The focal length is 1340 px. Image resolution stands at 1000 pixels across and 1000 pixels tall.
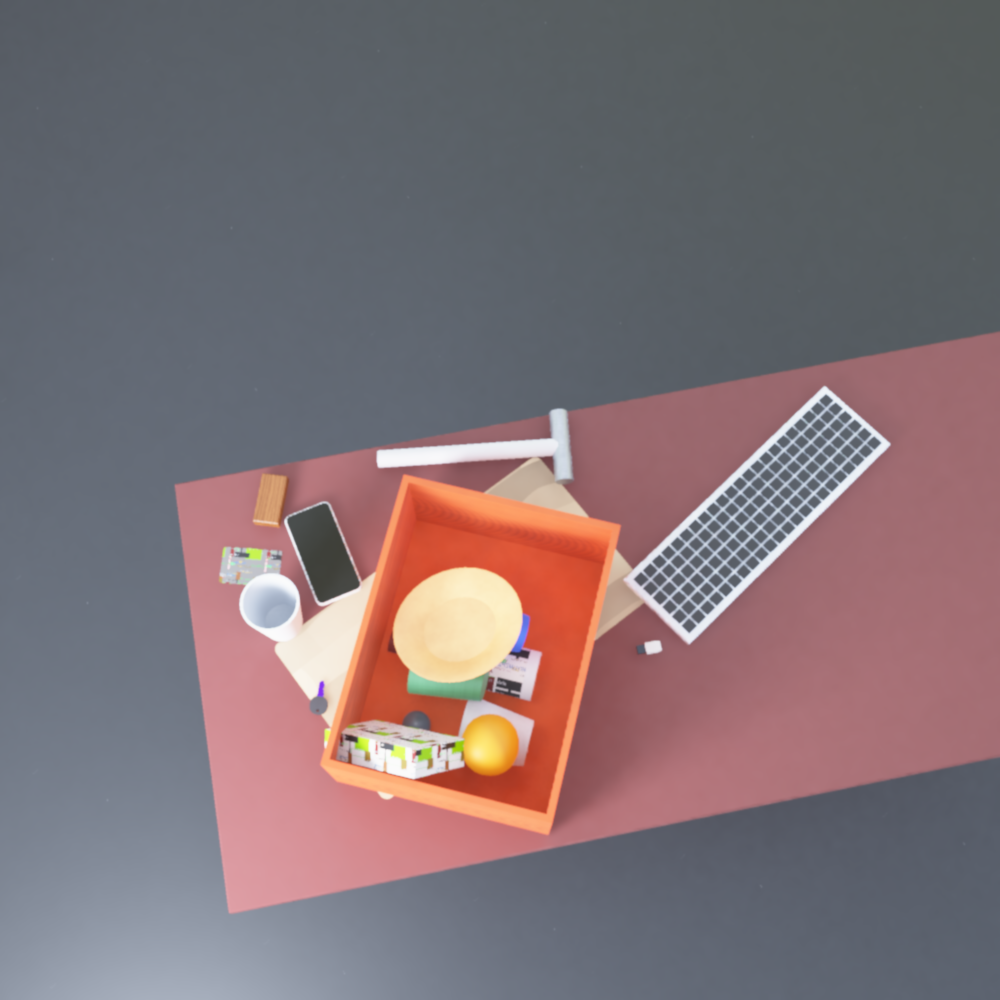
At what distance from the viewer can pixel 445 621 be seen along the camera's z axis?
1789 millimetres

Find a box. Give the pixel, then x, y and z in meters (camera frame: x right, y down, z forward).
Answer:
(399, 749), at (-0.125, 0.311, 1.669)

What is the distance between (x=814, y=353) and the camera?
9.288ft

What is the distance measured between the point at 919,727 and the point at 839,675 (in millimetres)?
129

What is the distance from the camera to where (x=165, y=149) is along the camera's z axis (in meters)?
3.00

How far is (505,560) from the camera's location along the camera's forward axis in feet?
6.39

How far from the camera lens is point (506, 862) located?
2.50 meters

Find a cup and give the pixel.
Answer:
(272, 607)

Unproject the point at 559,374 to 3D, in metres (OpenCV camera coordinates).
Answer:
(0.125, -0.264, 2.819)

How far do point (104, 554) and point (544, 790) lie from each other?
49.05 inches

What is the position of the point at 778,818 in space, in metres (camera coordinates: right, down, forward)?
(0.525, 0.600, 2.525)

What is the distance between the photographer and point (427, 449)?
198.0 centimetres

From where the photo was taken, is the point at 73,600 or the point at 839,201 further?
the point at 839,201

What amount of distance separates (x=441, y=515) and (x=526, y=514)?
156mm

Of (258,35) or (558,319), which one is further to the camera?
(258,35)

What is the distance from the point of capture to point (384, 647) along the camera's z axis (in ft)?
6.25

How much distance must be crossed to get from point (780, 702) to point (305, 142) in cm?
176.8

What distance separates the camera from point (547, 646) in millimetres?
1906

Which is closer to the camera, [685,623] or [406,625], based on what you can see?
[406,625]
